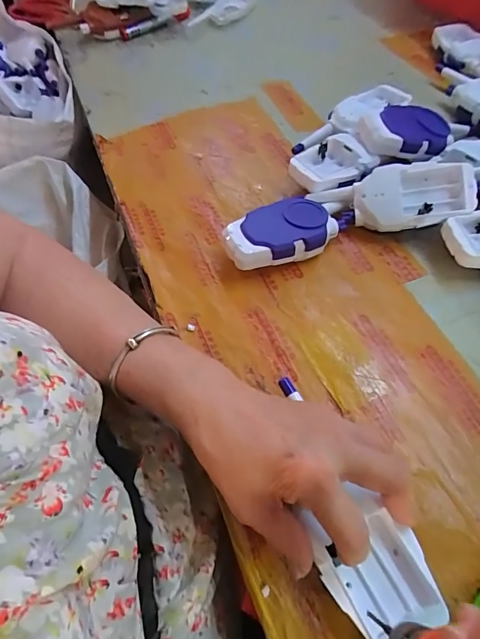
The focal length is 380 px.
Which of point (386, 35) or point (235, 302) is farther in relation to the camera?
point (386, 35)

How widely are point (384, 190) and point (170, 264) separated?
225 millimetres

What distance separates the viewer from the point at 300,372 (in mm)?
327

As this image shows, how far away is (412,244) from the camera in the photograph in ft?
1.288

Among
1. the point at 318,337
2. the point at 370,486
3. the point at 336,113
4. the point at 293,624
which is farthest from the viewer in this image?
the point at 336,113

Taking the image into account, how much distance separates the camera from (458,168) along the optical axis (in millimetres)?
369

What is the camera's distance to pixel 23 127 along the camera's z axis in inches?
20.32

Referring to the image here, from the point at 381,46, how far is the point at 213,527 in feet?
2.756

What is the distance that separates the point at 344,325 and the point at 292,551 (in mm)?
190

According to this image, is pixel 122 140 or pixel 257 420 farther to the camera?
pixel 122 140

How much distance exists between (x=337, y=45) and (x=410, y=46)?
0.178 metres

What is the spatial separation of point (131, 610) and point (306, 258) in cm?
30.4

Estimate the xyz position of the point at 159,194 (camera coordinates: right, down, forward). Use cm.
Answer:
(-9.8, -15.1, 46.3)

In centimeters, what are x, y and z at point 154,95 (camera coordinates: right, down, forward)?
(-13.6, -35.9, 61.3)

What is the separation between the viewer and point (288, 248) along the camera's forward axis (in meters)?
0.358

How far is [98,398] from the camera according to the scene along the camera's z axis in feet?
0.768

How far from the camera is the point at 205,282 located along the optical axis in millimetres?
381

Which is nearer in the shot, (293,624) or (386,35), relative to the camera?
(293,624)

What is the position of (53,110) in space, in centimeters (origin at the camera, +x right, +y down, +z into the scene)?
(-29.0, -32.6, 59.6)

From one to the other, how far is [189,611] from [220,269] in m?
0.276

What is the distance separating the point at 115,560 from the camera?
0.200 m

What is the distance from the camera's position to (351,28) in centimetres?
72.3

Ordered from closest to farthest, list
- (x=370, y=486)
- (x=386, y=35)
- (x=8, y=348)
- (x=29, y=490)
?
(x=29, y=490) → (x=8, y=348) → (x=370, y=486) → (x=386, y=35)
